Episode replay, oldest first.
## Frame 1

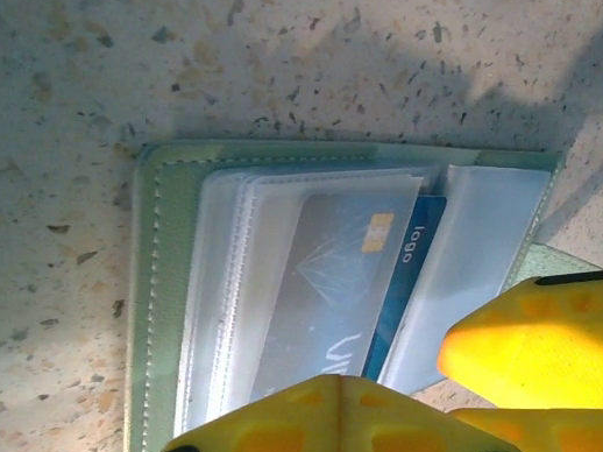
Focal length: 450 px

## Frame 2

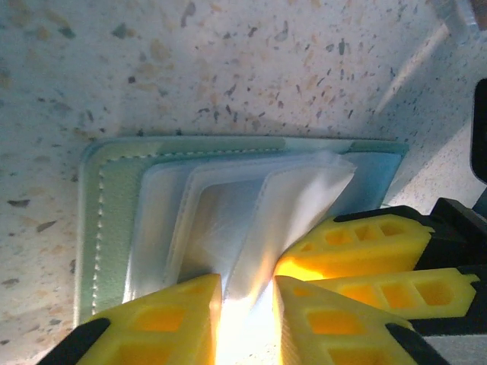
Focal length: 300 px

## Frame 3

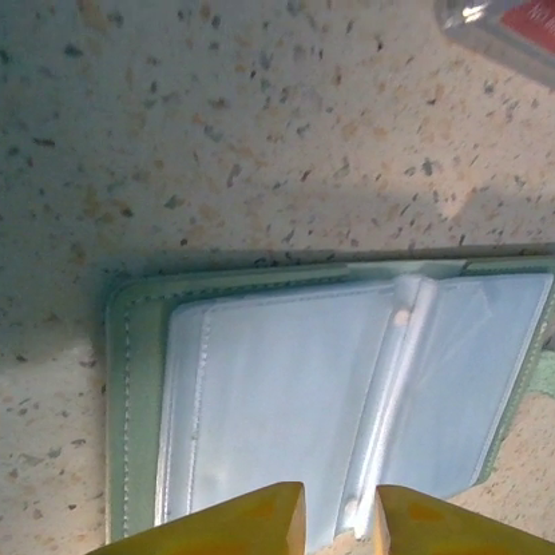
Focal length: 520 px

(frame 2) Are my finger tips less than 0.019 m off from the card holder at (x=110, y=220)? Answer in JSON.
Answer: {"value": false}
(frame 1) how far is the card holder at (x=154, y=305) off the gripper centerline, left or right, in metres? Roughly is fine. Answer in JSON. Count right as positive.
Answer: {"right_m": -0.04}
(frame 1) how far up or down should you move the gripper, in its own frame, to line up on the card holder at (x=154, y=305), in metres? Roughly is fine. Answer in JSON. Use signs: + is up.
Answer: {"up_m": 0.02}
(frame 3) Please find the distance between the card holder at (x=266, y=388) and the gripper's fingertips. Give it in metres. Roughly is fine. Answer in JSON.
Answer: {"value_m": 0.04}
